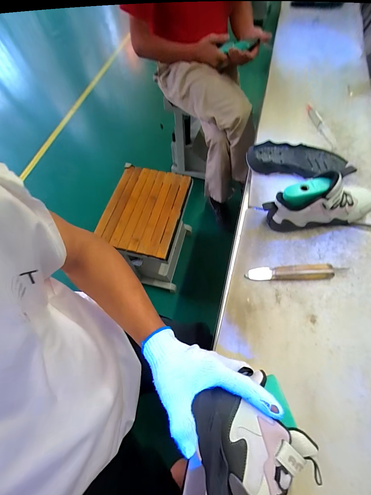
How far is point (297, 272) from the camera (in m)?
0.415
